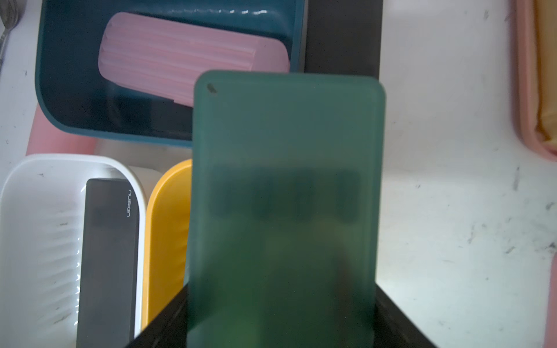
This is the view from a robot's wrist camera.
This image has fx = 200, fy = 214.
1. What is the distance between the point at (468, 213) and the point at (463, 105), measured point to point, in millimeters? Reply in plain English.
Straight-line distance, the point at (468, 213) to the point at (463, 105): 97 mm.
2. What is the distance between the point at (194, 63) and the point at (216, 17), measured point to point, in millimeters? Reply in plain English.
Straight-line distance, the point at (194, 63) to the point at (216, 17): 65 mm.
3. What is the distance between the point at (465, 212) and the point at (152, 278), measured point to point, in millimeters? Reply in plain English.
Straight-line distance, the point at (465, 212) to the point at (152, 278): 288 mm.
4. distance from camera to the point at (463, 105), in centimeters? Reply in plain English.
The point at (463, 105) appears at a camera distance of 19 cm.
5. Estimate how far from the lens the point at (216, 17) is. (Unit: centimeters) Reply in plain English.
The range from the camera to the point at (216, 17) is 22 cm.
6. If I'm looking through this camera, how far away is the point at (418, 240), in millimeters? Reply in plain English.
The depth of the point at (418, 240) is 193 mm.
